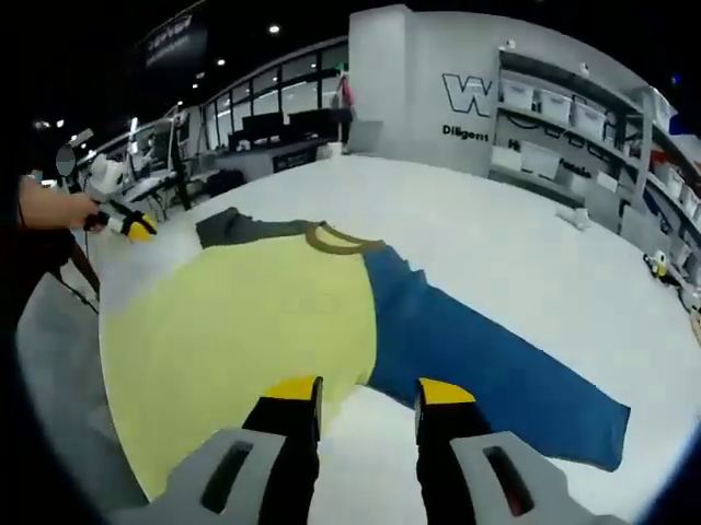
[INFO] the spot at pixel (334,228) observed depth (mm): 405
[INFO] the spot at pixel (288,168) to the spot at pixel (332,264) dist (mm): 2212
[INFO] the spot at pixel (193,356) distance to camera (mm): 185
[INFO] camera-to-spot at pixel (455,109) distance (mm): 1863
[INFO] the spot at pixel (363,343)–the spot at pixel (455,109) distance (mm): 2630
